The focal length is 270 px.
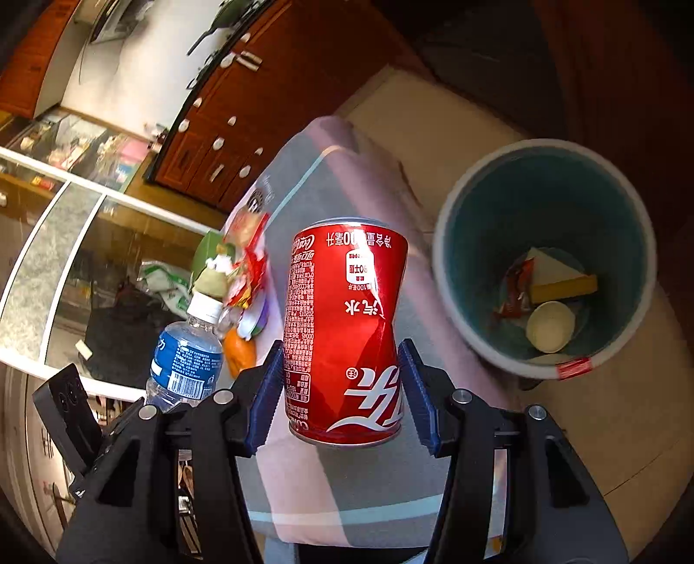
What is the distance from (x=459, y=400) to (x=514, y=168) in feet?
0.910

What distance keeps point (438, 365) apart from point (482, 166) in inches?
8.33

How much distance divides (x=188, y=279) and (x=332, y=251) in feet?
4.512

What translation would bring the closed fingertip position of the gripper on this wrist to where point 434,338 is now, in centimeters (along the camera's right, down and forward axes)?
(6.5, 0.7, 5.6)

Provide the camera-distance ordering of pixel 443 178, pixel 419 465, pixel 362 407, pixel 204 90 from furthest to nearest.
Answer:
pixel 204 90, pixel 443 178, pixel 419 465, pixel 362 407

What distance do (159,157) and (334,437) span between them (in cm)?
157.0

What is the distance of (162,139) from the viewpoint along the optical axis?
1274 millimetres

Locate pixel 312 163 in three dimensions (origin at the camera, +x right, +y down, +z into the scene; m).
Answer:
(-0.047, -0.174, 0.374)

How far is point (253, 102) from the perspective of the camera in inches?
41.41

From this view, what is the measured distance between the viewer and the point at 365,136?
533 millimetres

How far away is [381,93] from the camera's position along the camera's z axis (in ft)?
3.642

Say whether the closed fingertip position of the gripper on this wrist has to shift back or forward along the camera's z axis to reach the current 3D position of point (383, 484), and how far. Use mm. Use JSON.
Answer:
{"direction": "forward", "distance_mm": 39}

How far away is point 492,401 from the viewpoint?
181 mm

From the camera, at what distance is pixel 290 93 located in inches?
42.29

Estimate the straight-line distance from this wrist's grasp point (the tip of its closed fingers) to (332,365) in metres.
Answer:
0.034

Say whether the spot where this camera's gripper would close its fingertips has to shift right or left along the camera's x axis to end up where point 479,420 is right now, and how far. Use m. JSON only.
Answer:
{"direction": "right", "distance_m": 0.038}

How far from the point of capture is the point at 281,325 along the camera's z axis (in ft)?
1.044

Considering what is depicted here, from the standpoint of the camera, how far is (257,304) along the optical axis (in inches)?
13.13

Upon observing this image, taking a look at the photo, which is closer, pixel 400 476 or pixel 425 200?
pixel 400 476

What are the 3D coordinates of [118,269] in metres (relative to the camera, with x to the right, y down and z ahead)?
(-1.737, -0.071, 1.517)

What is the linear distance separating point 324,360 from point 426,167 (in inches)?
34.73

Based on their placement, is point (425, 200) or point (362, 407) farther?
point (425, 200)

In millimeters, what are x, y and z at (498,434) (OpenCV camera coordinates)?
(47, 47, 61)

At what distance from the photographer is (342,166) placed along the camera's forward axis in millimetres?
323

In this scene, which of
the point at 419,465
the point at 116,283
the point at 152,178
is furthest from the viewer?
the point at 116,283

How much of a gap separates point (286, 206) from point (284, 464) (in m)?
0.356

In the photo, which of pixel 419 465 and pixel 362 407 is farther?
pixel 419 465
